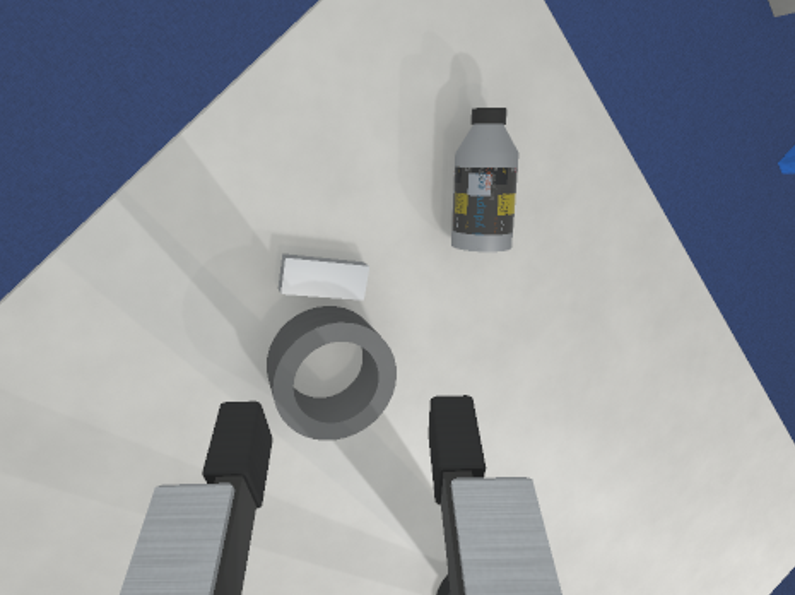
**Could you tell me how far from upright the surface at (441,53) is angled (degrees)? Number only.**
90

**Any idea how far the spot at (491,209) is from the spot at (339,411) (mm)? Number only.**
227

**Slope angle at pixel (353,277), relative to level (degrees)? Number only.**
0

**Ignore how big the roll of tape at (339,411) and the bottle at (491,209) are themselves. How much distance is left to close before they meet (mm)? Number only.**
105

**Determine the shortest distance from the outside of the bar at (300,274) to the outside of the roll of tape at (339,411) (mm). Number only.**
12

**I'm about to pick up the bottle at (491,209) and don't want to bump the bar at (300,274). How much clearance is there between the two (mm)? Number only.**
80

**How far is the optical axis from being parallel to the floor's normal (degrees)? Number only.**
27

